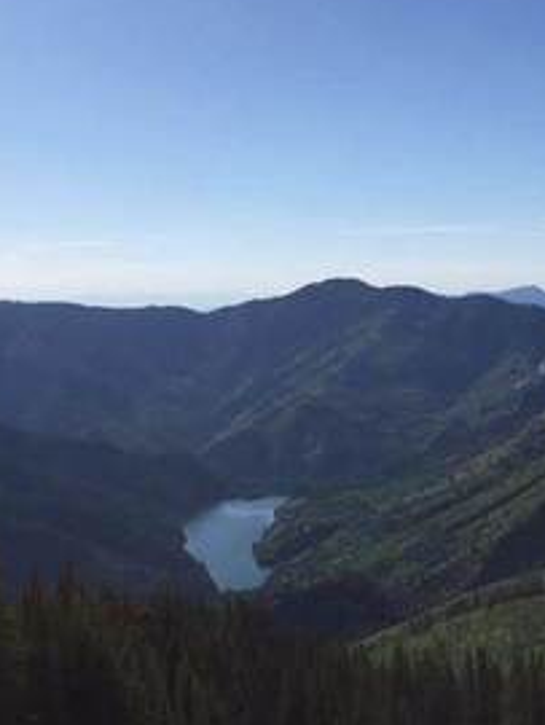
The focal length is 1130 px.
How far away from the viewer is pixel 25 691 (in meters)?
59.8

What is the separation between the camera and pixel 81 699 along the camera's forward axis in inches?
2446

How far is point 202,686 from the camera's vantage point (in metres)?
78.6

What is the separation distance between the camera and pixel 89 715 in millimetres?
61599

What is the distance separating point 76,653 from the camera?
63938 millimetres

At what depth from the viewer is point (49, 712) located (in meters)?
62.3

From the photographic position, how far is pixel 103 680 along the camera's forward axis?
62.6 metres

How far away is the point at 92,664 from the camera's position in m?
63.4

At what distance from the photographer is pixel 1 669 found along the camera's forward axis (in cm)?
5820
